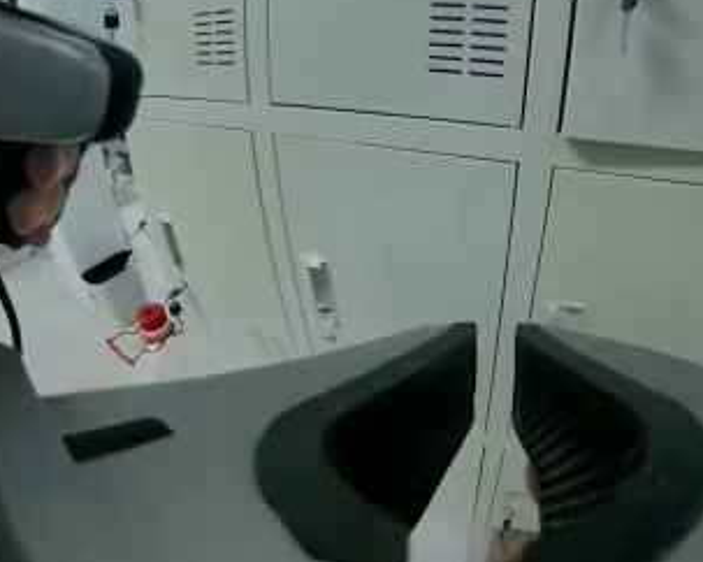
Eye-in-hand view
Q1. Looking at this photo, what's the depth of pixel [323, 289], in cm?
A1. 48.1 centimetres.

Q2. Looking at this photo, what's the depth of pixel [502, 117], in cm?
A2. 24.9 centimetres.

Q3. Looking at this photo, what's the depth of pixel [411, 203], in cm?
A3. 34.4 centimetres.

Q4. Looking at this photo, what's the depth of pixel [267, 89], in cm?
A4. 35.4 centimetres.

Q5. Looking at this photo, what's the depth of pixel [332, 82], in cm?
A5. 31.1 centimetres.

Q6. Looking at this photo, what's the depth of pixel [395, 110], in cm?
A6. 29.5 centimetres.

